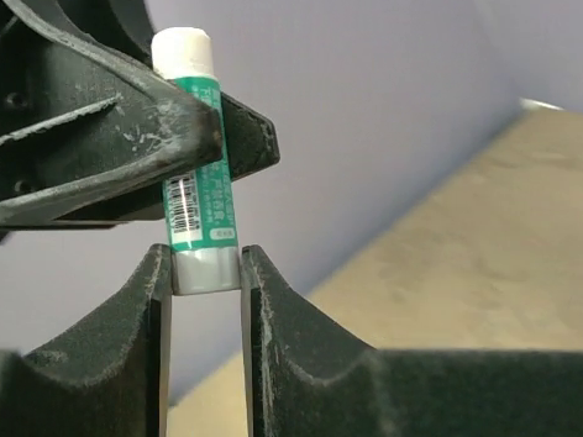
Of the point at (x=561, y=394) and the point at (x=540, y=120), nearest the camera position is the point at (x=561, y=394).
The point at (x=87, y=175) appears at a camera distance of 14.9 cm.
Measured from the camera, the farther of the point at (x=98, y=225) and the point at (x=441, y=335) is the point at (x=441, y=335).
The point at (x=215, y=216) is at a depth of 14.1 cm.
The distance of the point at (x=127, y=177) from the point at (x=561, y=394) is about 11.9 cm.
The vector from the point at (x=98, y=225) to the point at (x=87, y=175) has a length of 5.3 cm.
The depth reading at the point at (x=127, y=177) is 13.7 cm.
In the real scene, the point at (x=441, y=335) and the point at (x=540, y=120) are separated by 34.9 cm, point to point.
